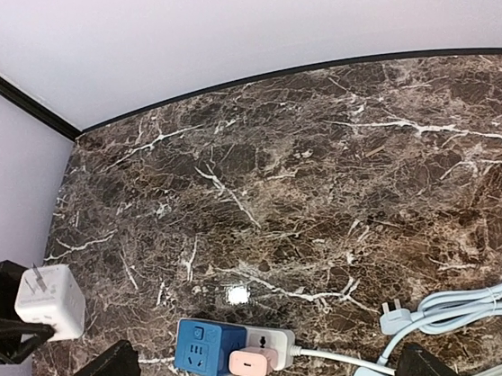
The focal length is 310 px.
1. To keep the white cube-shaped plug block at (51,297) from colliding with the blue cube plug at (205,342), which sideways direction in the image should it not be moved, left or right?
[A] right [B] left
[A] right
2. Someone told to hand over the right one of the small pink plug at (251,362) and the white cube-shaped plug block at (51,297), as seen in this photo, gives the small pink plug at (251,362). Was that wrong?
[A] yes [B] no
[B] no
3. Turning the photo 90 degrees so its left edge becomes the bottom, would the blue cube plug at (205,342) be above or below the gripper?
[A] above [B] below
[B] below
